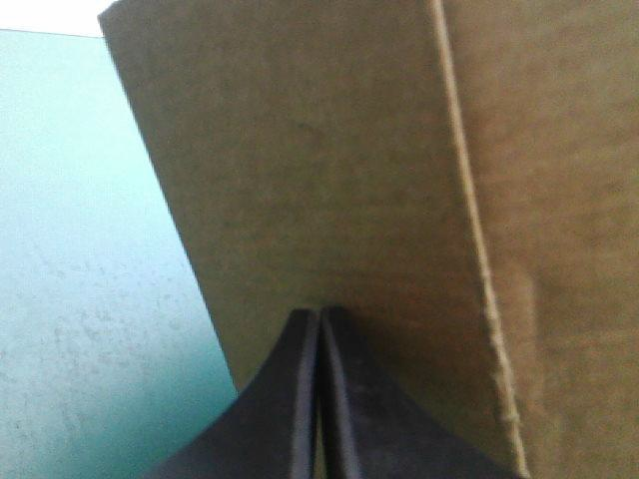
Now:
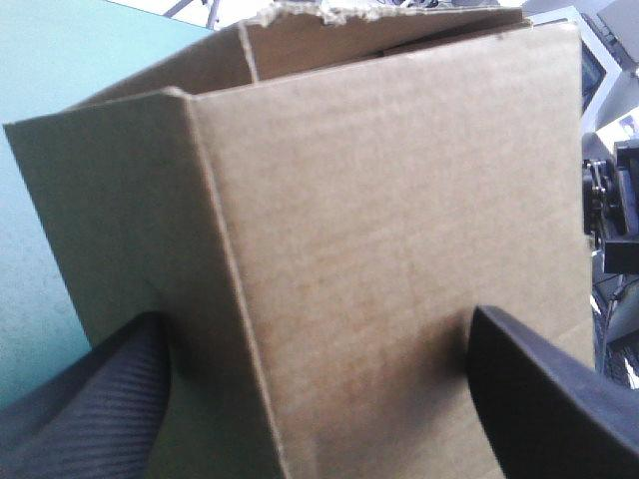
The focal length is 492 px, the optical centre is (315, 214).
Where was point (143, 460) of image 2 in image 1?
on the gripper
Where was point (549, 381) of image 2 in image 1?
on the gripper
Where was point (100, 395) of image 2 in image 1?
on the gripper
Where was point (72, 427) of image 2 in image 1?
on the gripper
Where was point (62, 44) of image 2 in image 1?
hidden
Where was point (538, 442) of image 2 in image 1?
on the gripper
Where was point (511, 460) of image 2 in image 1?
on the gripper
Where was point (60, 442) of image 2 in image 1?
on the gripper
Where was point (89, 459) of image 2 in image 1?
on the gripper
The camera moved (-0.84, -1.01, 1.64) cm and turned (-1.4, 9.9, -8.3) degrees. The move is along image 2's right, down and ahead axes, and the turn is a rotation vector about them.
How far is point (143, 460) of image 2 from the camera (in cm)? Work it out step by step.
In image 1: it moves with the camera, so can't triangulate
Depth by eye ≈ 10.4 cm
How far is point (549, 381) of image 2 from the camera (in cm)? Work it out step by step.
In image 1: it moves with the camera, so can't triangulate
Depth by eye ≈ 8.4 cm
